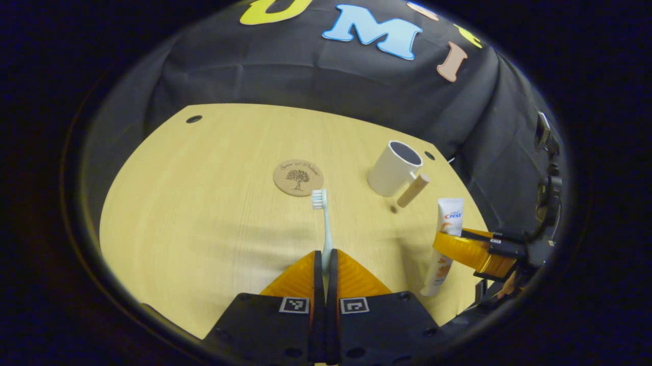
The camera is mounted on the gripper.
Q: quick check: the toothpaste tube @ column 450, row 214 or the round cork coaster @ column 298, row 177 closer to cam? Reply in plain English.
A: In this photo, of the toothpaste tube @ column 450, row 214 and the round cork coaster @ column 298, row 177, the one closer to the camera is the toothpaste tube.
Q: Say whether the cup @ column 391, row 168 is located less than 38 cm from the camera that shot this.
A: yep
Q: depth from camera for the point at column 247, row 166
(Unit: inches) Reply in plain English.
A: The estimated depth of the point at column 247, row 166 from the camera is 11.5 in.
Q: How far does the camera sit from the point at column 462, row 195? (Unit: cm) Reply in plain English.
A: From the lens, the point at column 462, row 195 is about 43.8 cm away.
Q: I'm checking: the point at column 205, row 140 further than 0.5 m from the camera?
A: nope
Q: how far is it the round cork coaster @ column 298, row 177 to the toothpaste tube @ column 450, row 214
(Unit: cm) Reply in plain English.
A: The distance of the round cork coaster @ column 298, row 177 from the toothpaste tube @ column 450, row 214 is about 26.2 cm.
